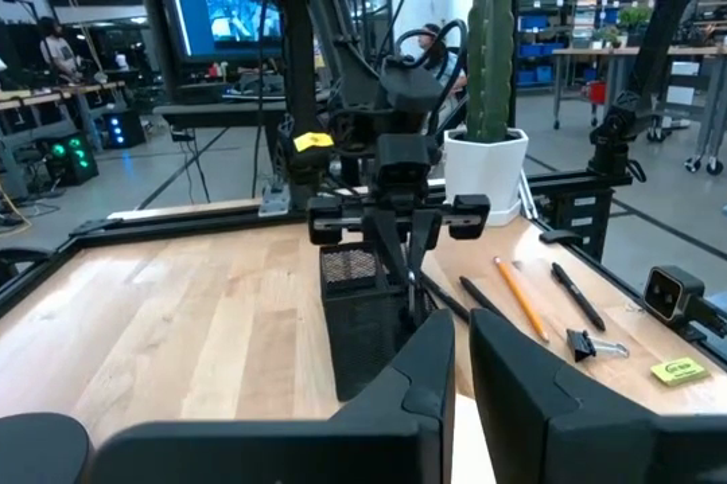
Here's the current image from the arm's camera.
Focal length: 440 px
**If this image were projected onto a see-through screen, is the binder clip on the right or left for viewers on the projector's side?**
Right

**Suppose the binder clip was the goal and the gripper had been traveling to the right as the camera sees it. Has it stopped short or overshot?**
Stopped short

